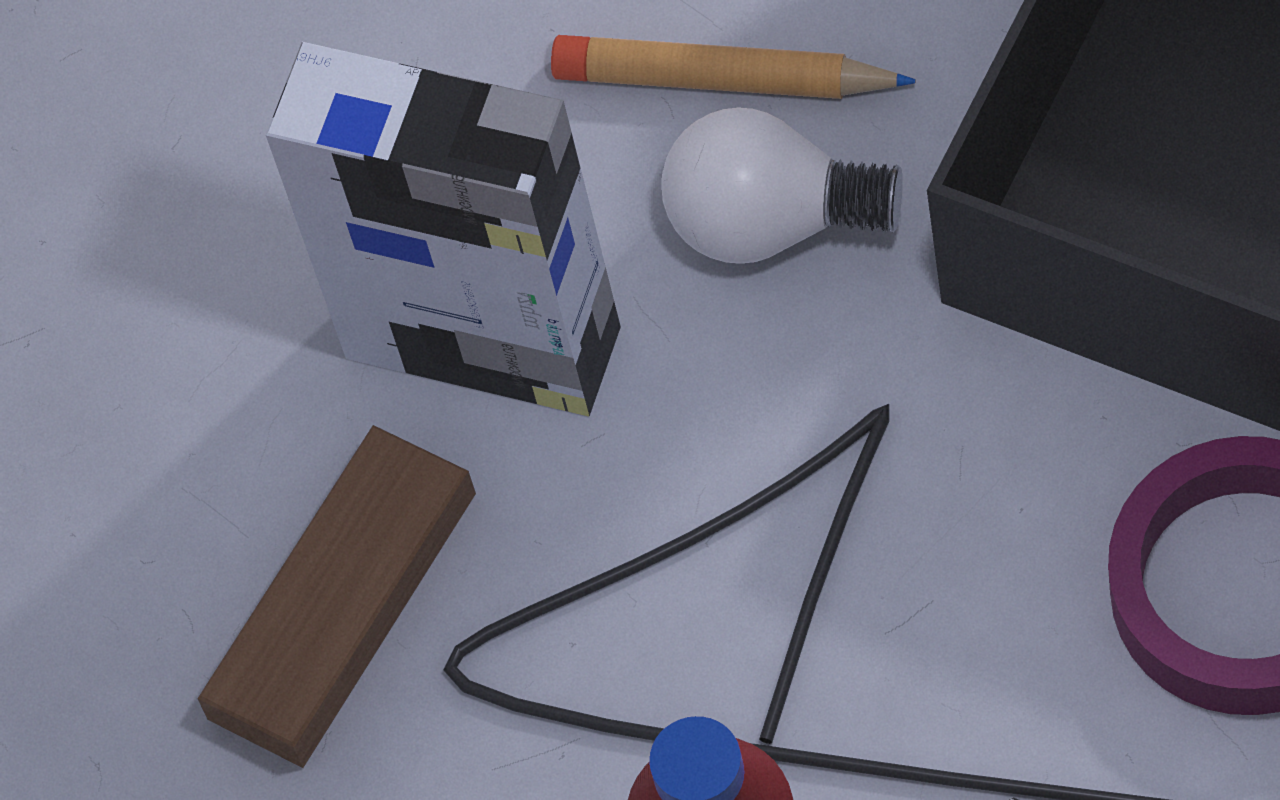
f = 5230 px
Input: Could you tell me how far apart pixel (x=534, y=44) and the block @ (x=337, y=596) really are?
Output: Approx. 0.25 meters.
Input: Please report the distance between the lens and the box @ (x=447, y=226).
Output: Approx. 1.84 meters.
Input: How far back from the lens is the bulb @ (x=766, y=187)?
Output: Approx. 1.92 meters.
